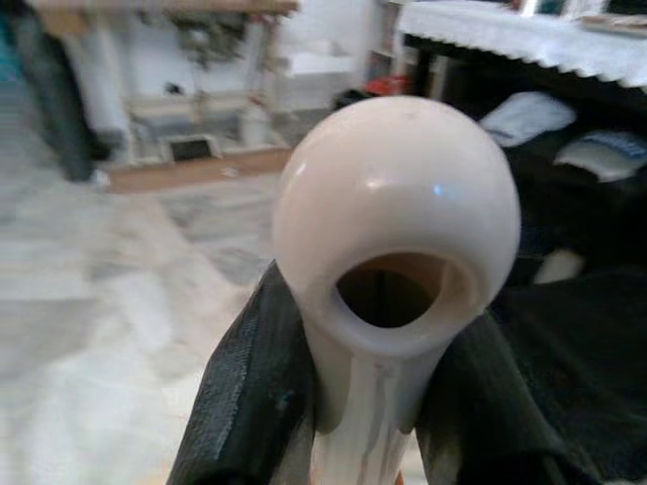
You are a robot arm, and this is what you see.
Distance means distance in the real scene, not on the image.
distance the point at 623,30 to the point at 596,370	82 cm
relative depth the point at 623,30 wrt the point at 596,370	16 cm
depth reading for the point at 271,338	6 cm
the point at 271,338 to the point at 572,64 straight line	135 cm
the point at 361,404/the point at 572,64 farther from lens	the point at 572,64
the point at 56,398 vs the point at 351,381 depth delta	89 cm
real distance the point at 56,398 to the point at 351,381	114 cm
